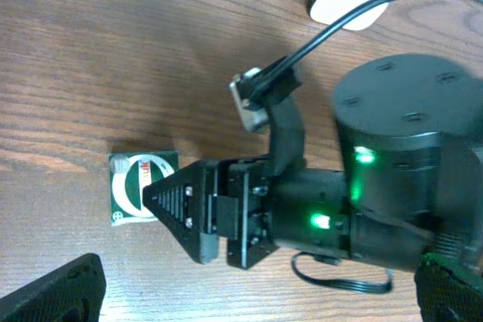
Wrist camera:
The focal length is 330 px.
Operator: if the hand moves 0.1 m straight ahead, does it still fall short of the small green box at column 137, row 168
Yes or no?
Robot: yes
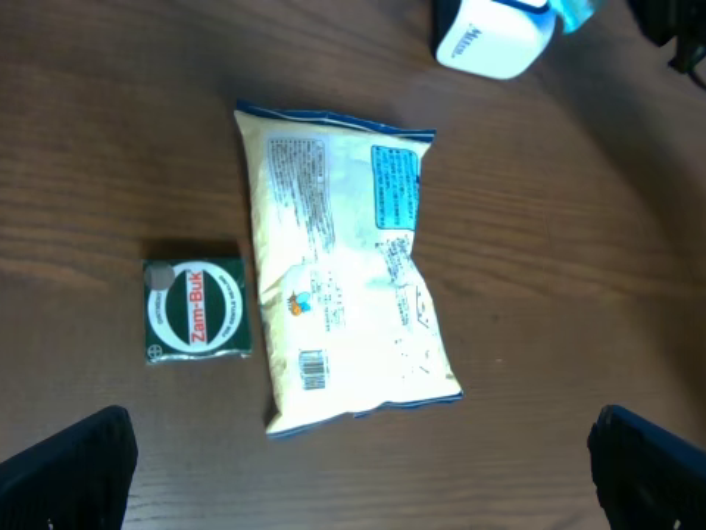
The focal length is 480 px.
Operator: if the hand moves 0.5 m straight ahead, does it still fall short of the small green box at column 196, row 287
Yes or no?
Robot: no
